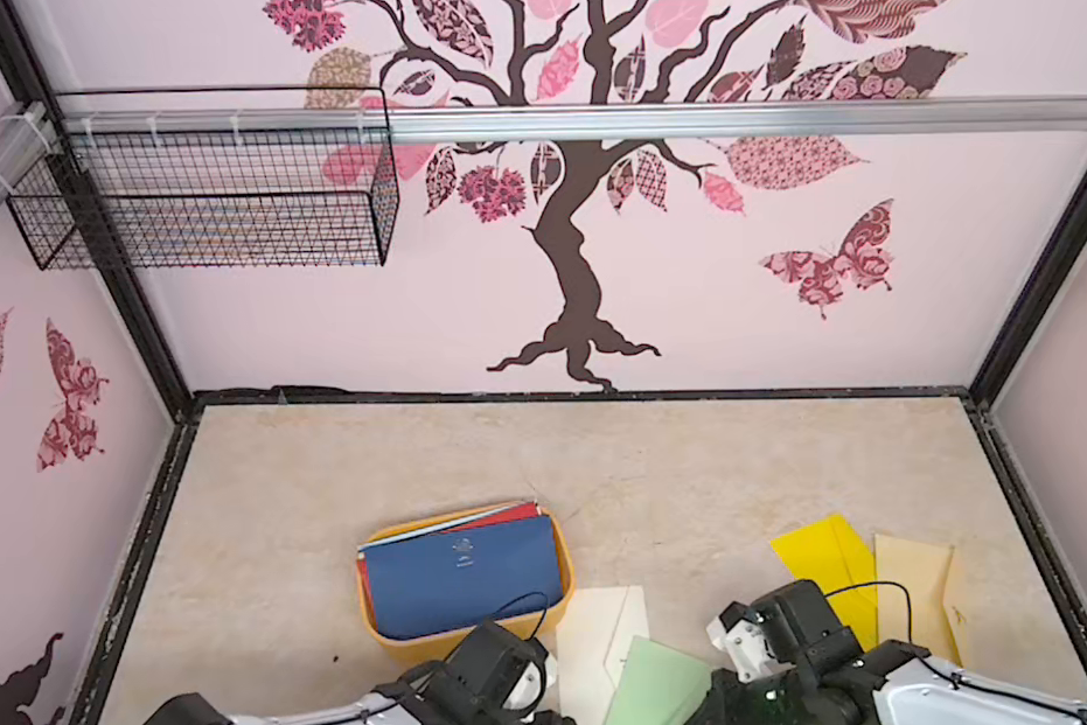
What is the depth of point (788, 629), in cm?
74.1
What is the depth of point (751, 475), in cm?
115.0
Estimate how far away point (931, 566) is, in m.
1.04
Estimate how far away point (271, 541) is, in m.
1.07
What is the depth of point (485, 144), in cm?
100.5
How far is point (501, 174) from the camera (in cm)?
103.8
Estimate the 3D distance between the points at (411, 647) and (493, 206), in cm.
55.5
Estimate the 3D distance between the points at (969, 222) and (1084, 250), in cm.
14.0
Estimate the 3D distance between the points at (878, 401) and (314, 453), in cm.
81.7
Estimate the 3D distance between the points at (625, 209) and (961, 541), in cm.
59.9
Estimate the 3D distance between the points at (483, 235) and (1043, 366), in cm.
78.2
